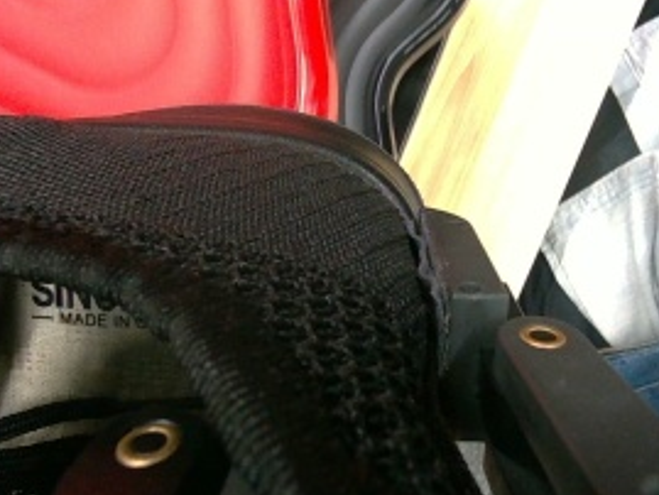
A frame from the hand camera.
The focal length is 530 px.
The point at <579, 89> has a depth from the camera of forty-seven centimetres.
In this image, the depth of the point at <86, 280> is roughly seven centimetres.
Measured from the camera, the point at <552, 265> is fifty-four centimetres away.
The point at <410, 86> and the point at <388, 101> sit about seven centimetres from each other.
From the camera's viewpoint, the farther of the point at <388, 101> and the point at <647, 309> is the point at <647, 309>.
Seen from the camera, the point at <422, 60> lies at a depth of forty-seven centimetres.
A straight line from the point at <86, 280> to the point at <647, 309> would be fifty-four centimetres long.
